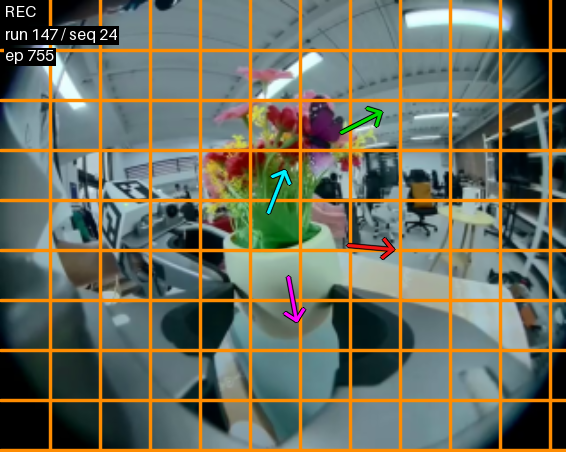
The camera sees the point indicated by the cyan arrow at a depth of 0.08 metres.
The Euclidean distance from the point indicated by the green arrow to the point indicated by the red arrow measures 3.97 metres.
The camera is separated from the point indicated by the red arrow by 1.63 metres.
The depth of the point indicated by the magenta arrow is 0.08 metres.
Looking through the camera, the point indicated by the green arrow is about 2.73 metres away.
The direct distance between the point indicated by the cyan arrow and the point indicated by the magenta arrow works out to 0.10 metres.
